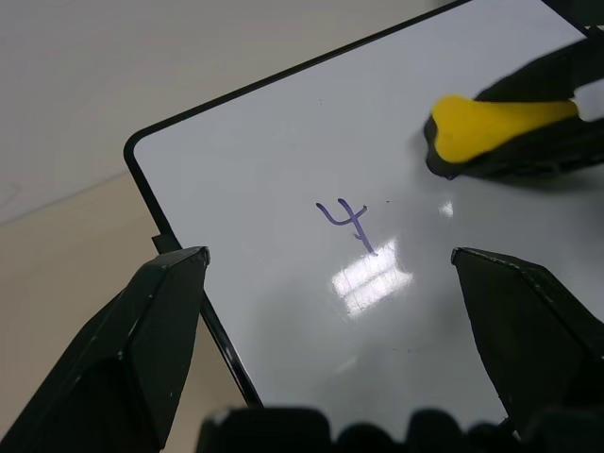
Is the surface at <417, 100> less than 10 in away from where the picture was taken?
Yes.
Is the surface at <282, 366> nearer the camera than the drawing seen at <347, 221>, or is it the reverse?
The surface at <282, 366>.
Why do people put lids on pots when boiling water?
A lid traps heat, so the water boils faster.
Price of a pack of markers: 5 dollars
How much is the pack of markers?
5 dollars
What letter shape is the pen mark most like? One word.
Y
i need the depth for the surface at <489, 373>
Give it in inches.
3.4 in.
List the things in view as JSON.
["whiteboard", "purple pen mark", "yellow and black object", "black gripper fingers"]
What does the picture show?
A white board with a black edge and a small purple mark on it, with a yellow and black object at the right and dark gripper fingers in front.
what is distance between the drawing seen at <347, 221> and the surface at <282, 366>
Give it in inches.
2.7 in.
